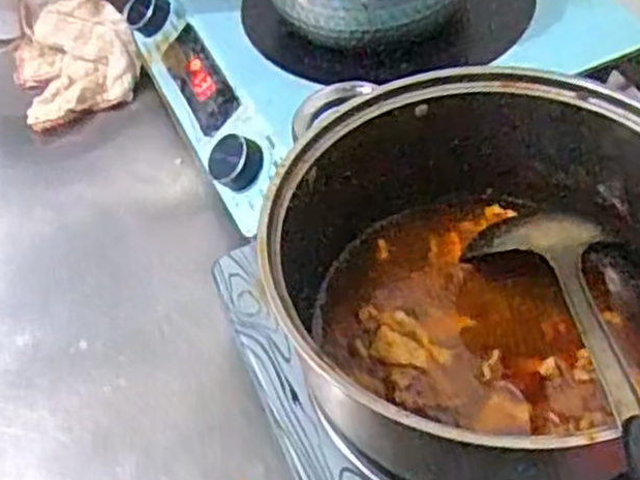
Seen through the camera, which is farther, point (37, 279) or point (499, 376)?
point (37, 279)

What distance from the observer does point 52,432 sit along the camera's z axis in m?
0.580

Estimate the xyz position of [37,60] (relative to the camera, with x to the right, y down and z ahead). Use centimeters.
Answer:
(-28.6, -18.2, 81.5)

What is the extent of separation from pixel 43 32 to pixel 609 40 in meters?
0.572

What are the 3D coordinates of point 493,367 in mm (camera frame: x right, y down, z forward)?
(97, 71, 475)

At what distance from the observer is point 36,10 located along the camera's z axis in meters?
0.791

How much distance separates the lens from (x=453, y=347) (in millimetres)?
491

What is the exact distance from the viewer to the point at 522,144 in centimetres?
50.7

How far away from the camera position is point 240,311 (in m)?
0.542

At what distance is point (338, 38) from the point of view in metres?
0.696

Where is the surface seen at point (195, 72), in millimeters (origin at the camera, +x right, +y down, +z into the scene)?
(-110, -147, 716)

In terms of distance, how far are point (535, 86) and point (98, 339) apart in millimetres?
349

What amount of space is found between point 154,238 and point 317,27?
310 millimetres

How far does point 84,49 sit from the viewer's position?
2.606 ft

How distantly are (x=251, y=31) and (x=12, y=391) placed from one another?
0.362m

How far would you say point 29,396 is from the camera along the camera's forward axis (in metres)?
0.589

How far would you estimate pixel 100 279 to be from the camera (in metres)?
0.927

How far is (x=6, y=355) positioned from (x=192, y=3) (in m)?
0.373

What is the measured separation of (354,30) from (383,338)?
0.302 meters
